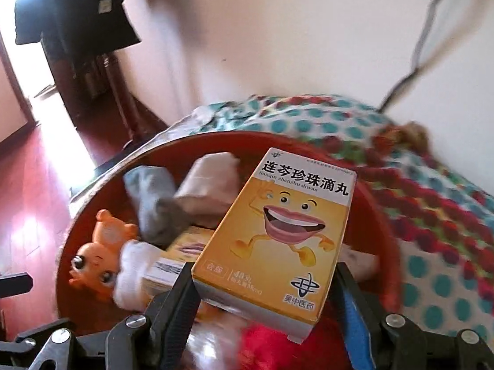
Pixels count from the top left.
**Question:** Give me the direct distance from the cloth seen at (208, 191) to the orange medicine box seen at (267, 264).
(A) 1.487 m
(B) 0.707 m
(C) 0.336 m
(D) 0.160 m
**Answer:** D

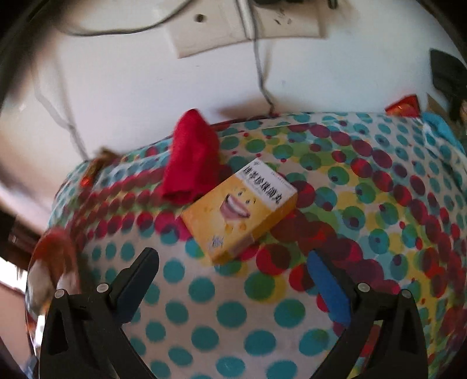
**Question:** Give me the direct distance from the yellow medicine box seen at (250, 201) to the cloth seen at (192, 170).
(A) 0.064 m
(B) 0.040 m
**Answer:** A

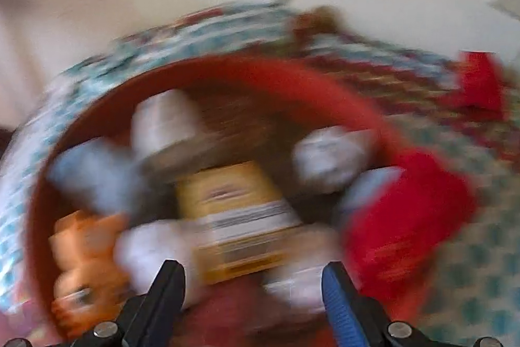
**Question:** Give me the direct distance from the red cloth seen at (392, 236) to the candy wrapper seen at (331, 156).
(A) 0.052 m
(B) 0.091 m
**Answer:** B

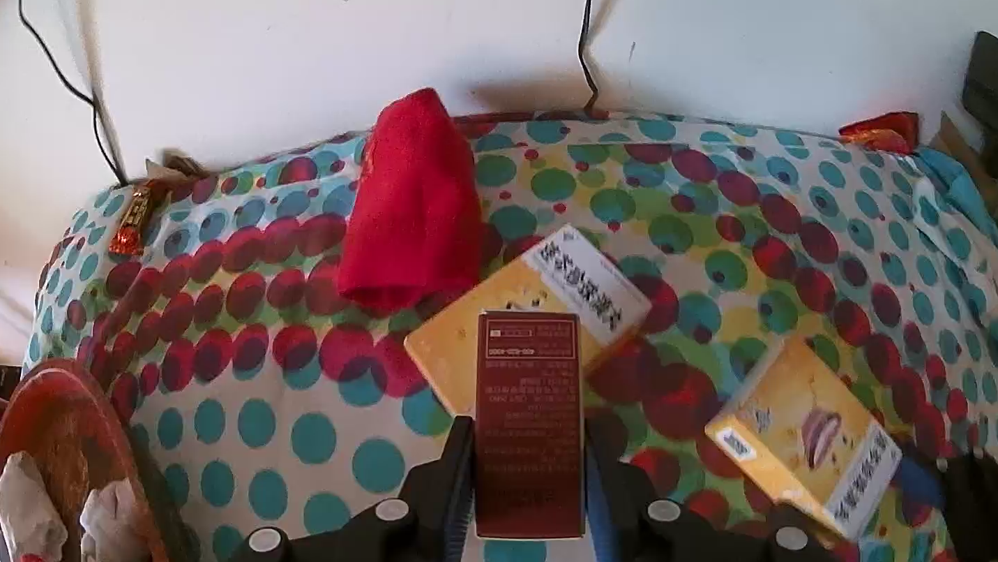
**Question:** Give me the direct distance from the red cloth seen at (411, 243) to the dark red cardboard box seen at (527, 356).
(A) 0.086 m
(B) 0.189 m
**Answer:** A

